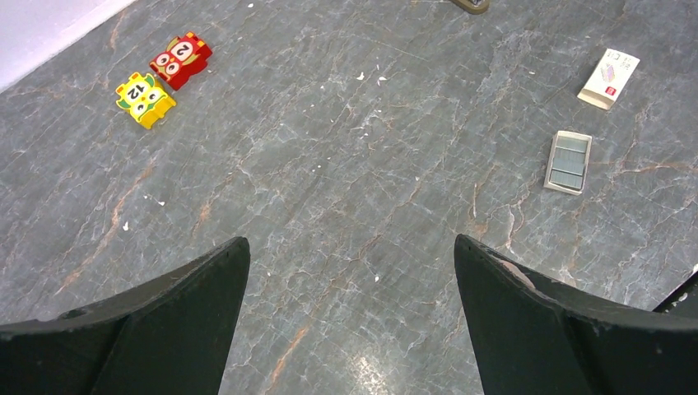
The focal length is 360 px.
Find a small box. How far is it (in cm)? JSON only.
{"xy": [568, 162], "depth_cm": 32.4}
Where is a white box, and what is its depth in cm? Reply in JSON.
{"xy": [616, 65], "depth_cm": 34.1}
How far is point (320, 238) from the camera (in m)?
0.35
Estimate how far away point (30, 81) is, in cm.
50.2
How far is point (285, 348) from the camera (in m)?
0.32
